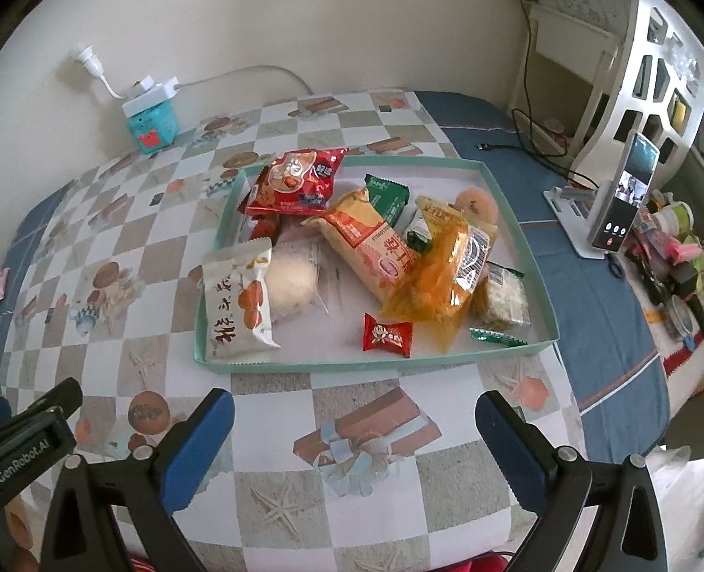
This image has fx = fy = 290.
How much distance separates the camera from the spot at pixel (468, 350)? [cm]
21.6cm
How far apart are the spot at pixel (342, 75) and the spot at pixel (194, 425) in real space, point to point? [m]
0.595m
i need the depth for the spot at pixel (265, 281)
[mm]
208mm
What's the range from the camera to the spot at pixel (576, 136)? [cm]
35.2cm
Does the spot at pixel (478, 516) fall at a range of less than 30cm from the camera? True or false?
true
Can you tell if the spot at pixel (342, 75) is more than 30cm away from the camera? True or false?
true
